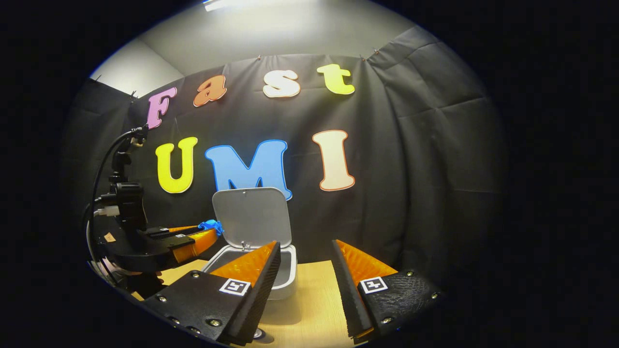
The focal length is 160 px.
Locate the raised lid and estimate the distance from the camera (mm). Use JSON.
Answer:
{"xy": [251, 215], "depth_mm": 364}

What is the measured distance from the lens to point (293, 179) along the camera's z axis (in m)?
0.64

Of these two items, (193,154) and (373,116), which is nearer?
(193,154)

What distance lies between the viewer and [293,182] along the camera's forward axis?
24.98 inches

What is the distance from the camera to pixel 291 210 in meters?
0.63

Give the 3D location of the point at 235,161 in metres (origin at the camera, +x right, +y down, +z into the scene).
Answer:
(-0.298, -0.078, 0.597)

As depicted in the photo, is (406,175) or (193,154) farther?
(406,175)

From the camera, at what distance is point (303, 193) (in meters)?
0.64

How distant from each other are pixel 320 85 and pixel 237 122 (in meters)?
0.46

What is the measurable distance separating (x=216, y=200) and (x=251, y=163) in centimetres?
29.8

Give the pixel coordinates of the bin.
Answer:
(285,282)

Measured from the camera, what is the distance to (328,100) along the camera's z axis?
0.66 m

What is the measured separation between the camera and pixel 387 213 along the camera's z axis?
681mm

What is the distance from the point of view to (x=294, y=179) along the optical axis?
63.6 cm

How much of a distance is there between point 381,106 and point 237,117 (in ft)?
2.40

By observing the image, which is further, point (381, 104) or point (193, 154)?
point (381, 104)

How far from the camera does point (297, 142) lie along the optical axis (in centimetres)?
63.9

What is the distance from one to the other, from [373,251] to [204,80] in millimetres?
1450

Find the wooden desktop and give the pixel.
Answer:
(314, 309)

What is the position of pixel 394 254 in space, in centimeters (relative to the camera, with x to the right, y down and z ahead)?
(50.3, 49.8, 68.4)
